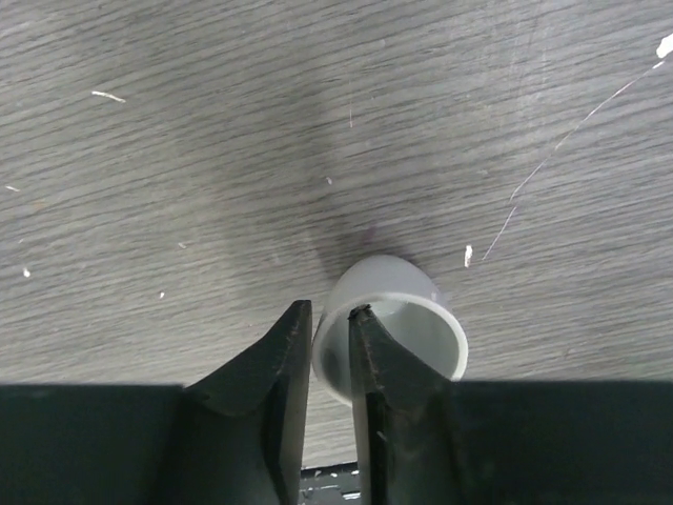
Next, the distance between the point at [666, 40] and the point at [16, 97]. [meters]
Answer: Around 0.187 m
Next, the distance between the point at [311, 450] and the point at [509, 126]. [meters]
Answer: Around 0.158 m
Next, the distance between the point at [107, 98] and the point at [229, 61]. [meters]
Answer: Around 0.039 m
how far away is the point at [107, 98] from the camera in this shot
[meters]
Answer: Around 0.135 m
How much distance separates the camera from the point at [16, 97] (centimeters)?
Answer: Around 13.6 cm
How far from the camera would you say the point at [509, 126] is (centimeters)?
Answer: Around 13.6 cm
